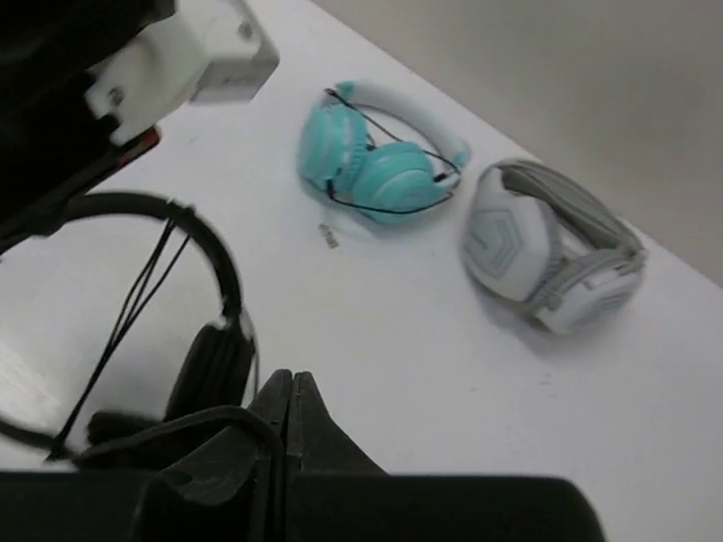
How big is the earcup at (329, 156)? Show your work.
Real size ≈ 8.2 cm
Edges: (319, 188), (346, 107)
Size in the image = √((346 - 319)² + (188 - 107)²) = 85 px
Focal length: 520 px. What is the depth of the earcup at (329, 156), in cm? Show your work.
Distance = focal length × real size / size in the image = 520 × 8.2 / 85 = 50.2 cm
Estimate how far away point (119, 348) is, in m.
0.42
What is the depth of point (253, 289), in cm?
47.7
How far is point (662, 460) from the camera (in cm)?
50.3
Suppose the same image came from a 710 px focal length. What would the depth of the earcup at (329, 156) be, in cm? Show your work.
Distance = focal length × real size / size in the image = 710 × 8.2 / 85 = 68.5 cm
